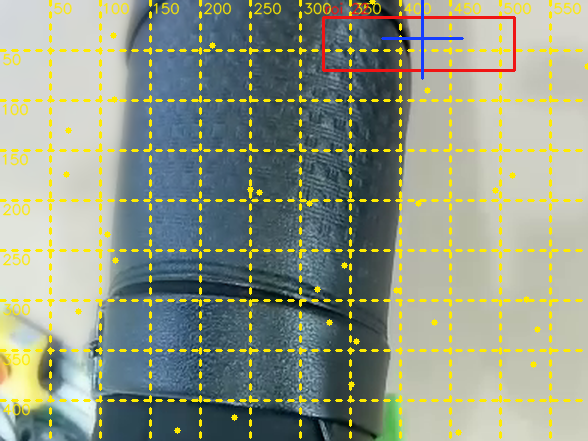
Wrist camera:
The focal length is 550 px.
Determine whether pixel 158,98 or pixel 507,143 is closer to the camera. pixel 158,98
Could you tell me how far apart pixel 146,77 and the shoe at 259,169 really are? 1.4in
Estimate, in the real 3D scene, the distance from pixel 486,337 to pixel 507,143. 3.3in
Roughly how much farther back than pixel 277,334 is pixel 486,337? 5.0in
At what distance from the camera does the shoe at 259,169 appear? 4.1in
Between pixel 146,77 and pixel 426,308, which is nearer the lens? pixel 146,77
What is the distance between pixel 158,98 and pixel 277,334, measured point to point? 2.1in
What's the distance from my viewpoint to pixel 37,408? 22.5in
